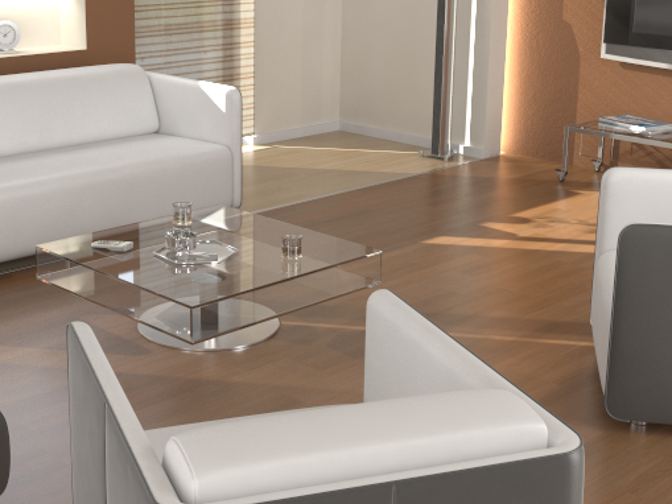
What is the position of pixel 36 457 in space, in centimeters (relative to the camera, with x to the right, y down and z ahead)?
(-85, 58, 333)

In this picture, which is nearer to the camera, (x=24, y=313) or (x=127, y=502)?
(x=127, y=502)

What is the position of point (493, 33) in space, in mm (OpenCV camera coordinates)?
(946, -1318, 7043)

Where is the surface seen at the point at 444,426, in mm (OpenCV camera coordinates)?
(179, 290, 1971)

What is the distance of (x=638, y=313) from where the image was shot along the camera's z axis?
11.3ft

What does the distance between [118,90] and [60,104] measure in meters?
0.35

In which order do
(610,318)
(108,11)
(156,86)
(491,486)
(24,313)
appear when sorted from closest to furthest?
(491,486) < (610,318) < (24,313) < (156,86) < (108,11)

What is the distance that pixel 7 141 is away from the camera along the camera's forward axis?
5339 mm

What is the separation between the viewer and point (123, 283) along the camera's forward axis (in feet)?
13.9

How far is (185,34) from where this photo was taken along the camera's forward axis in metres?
6.87

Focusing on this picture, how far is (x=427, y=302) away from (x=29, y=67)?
268cm

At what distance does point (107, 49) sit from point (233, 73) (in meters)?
1.03

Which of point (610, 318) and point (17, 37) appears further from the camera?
point (17, 37)

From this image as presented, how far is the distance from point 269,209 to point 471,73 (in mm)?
1898

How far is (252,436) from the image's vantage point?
1.91 metres

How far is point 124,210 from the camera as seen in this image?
5.21 m

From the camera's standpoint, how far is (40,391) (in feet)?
12.3

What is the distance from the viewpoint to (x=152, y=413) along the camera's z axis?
11.9ft

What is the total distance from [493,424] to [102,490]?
756mm

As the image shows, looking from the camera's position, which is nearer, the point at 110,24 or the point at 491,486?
the point at 491,486

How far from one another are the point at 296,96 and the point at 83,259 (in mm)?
3770

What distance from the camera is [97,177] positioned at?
16.6 feet

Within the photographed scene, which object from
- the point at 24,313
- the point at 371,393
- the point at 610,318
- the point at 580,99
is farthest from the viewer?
the point at 580,99
